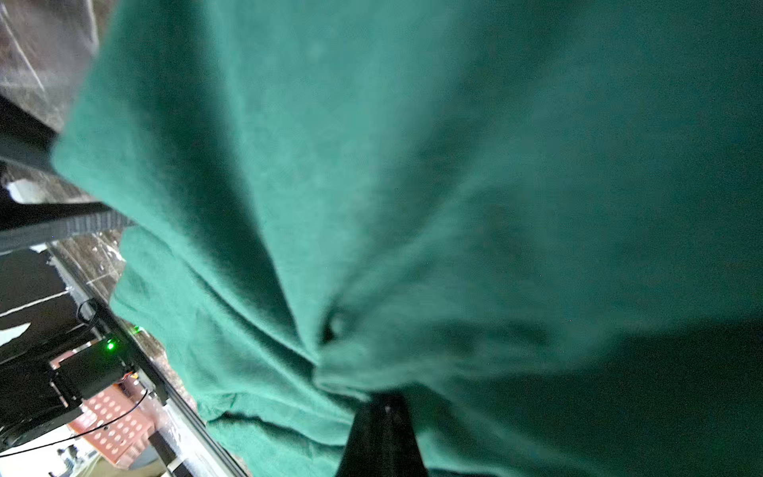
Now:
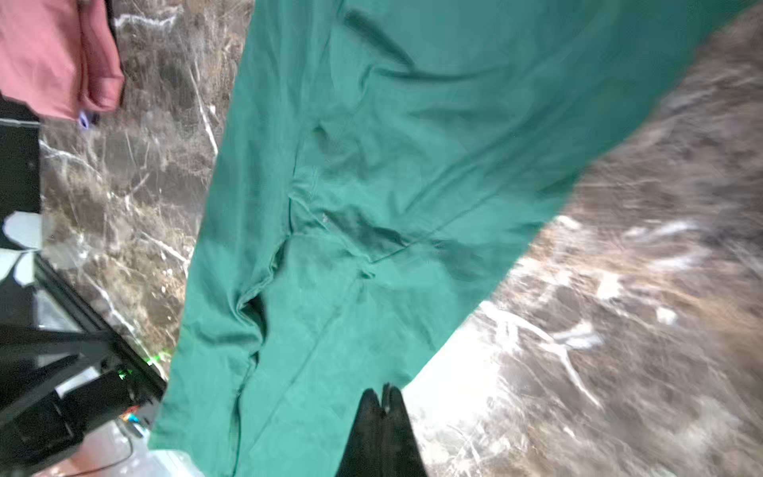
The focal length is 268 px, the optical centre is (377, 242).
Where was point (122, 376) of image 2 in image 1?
[110, 346]
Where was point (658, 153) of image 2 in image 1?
out of view
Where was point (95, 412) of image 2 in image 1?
[90, 380]
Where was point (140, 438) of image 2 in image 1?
[150, 395]
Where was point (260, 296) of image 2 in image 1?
hidden
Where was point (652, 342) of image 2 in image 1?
out of view
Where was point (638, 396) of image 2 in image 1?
out of view
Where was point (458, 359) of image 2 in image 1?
hidden
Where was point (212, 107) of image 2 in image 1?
out of view
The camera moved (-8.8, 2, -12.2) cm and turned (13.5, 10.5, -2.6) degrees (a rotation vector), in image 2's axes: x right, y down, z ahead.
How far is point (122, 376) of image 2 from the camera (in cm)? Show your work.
Same point in image 1: (110, 346)
Lens distortion: small, but non-square pixels can throw off triangulation
Depth ≈ 39.6 cm
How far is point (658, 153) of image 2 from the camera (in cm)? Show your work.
Same point in image 1: out of view, so can't triangulate
Depth ≈ 15.0 cm
